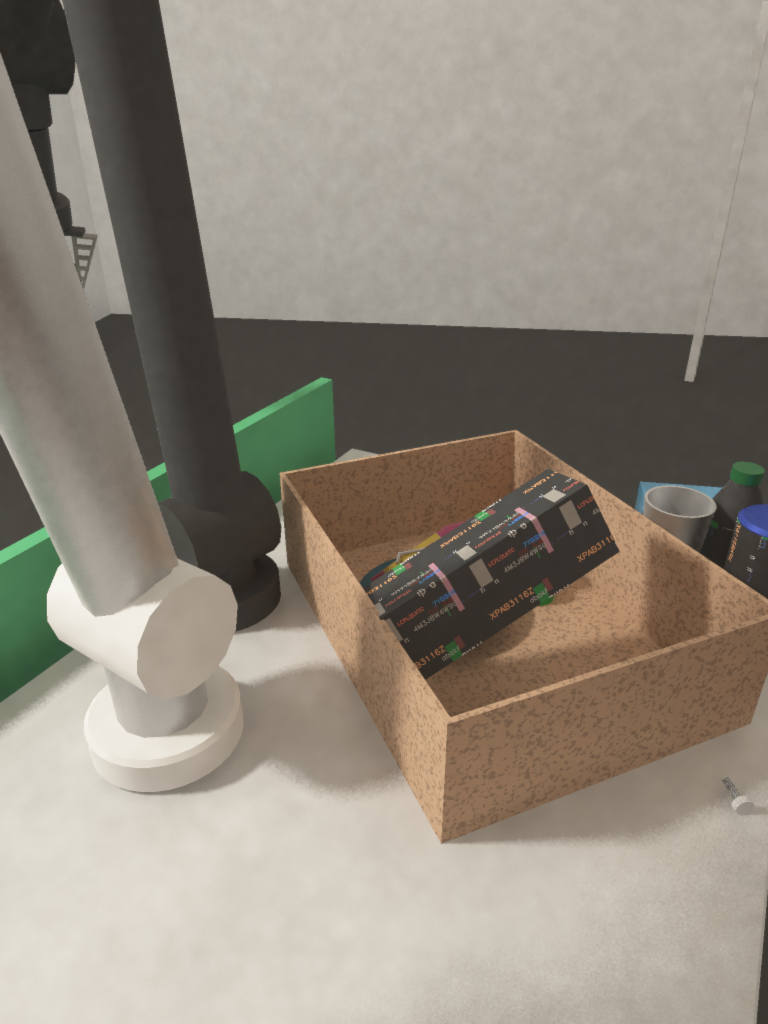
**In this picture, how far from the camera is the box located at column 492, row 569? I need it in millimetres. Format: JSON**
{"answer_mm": 579}

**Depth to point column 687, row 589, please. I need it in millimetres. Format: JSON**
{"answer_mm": 664}

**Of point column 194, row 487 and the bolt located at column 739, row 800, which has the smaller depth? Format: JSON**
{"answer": "bolt located at column 739, row 800"}

